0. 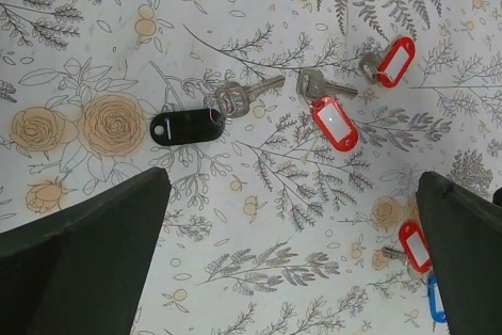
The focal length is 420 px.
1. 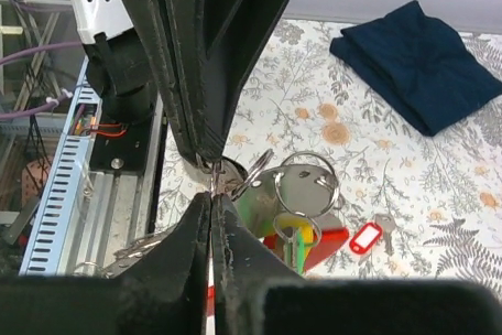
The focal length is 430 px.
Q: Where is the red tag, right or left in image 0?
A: Right
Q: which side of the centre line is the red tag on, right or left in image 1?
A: Right
